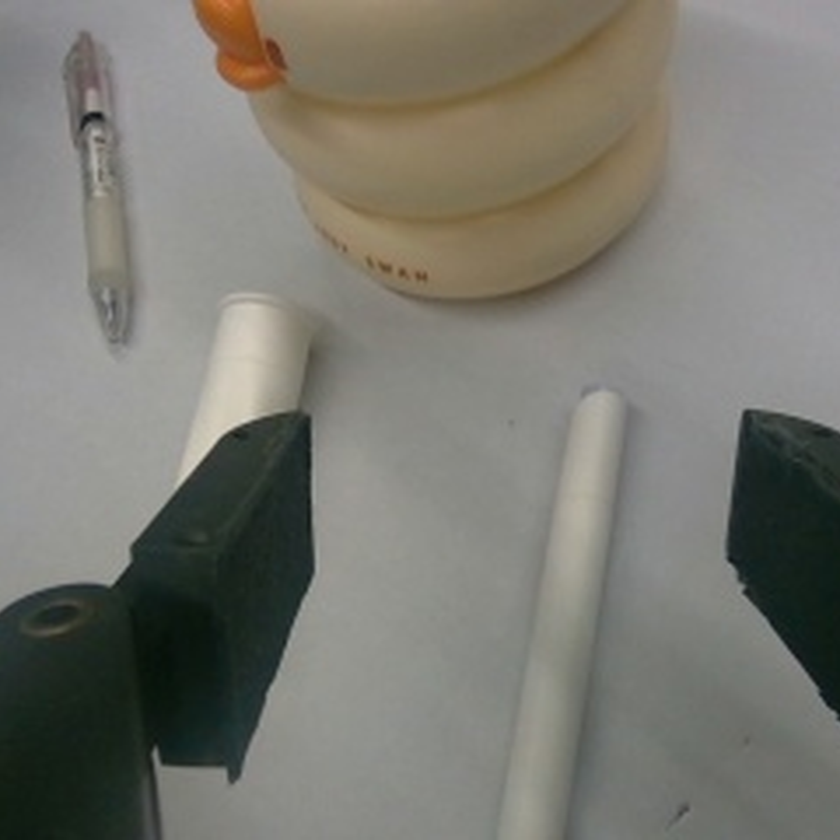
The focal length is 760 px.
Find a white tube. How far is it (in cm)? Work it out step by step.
Pixel: (565, 621)
Edges: (538, 612), (597, 621)
Size in pixels = √((597 - 538)² + (621 - 612)²) = 60 px
Actual size ≈ 1.3 cm
Distance from the camera = focal length × actual size / size in pixels = 760 × 1.3 / 60 = 16.5 cm
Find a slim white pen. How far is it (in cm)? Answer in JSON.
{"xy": [85, 64], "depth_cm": 27.8}
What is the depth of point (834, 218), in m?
0.194
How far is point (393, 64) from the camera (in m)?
0.131
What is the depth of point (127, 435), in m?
0.210
